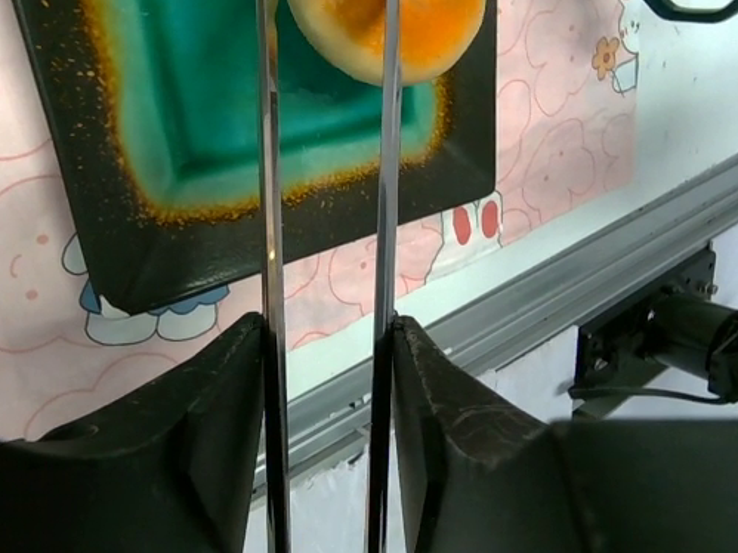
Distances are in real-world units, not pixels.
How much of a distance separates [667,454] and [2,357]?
23.7 centimetres

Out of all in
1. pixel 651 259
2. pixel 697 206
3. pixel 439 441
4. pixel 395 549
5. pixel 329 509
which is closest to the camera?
pixel 439 441

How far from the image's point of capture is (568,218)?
40.7 cm

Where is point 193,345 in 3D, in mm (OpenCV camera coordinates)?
(-79, 31, 260)

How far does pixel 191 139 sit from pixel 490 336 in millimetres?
246

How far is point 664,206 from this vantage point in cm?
49.3

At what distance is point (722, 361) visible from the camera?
0.433m

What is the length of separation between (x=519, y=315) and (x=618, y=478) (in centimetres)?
38.7

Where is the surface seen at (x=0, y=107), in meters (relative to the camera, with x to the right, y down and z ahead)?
(-0.124, -0.057, 0.189)

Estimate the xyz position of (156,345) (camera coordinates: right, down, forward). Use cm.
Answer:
(-9.2, 3.0, 24.9)

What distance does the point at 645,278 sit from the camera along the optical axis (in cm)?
49.5

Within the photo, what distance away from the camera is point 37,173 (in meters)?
0.201

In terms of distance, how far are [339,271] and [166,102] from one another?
121 mm

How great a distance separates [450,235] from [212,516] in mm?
262

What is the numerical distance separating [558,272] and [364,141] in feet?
0.698

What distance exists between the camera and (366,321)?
319mm

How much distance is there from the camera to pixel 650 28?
1.316 ft

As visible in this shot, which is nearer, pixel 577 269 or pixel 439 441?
pixel 439 441

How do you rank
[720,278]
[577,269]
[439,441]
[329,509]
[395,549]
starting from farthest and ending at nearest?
[720,278], [577,269], [395,549], [329,509], [439,441]

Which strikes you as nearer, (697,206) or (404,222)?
(404,222)

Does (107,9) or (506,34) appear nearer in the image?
(107,9)

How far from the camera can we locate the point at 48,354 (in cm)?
22.2

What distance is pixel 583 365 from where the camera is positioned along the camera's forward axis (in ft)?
1.530
